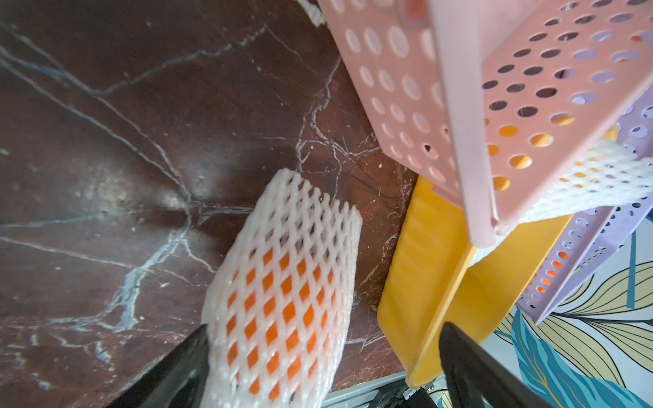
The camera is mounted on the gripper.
Prompt: From the tips of the fingers, how far is it to the yellow tray near 432,295? Use a full sentence.
Response: Measured from the fingertips, the yellow tray near 432,295 is 105 mm away.

